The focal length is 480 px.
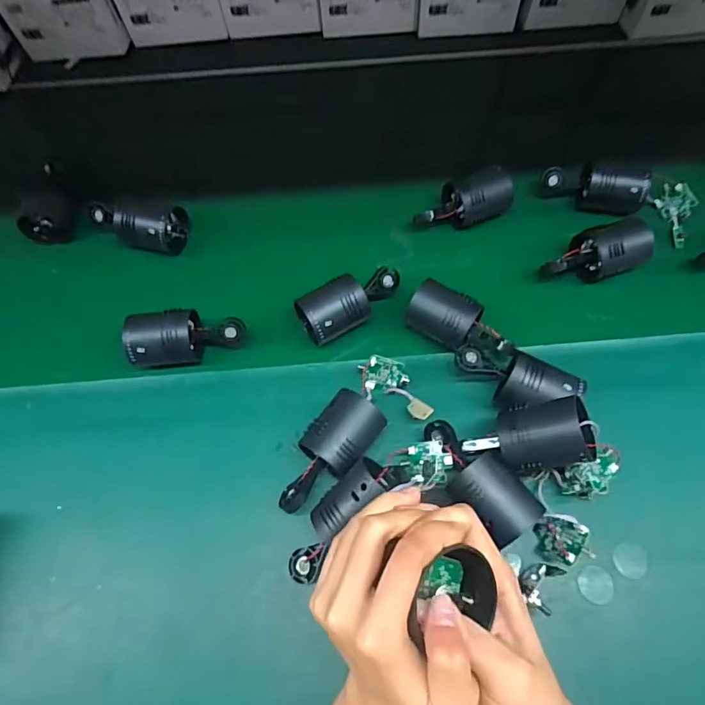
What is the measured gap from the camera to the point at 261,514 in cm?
49.3

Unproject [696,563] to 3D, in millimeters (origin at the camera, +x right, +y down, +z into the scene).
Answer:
(300, 184, 419)

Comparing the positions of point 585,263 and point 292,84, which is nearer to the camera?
point 585,263

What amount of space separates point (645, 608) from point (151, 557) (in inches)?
17.08

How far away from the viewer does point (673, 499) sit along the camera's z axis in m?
0.44

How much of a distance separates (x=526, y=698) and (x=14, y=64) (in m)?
1.02

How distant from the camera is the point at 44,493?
453 mm

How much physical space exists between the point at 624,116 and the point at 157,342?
88.8cm

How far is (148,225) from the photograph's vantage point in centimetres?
54.7

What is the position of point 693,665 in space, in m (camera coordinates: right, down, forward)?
(0.278, 0.255, 0.391)

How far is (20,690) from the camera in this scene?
0.38 meters

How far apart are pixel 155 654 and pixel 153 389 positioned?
0.24m

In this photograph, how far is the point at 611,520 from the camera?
427 mm

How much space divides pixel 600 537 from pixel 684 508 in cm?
9.2

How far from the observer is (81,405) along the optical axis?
0.48 metres

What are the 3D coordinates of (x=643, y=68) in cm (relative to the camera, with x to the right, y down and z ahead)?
(49.4, -48.2, 81.5)

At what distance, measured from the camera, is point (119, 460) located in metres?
0.47

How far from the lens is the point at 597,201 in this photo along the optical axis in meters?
0.58

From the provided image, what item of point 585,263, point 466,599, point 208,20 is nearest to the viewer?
point 466,599

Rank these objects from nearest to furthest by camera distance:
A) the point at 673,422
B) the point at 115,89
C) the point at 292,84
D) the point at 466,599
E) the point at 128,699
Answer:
the point at 466,599, the point at 128,699, the point at 673,422, the point at 115,89, the point at 292,84

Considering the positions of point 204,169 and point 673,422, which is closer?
point 673,422

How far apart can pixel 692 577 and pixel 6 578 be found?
600mm

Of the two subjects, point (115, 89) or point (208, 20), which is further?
point (115, 89)
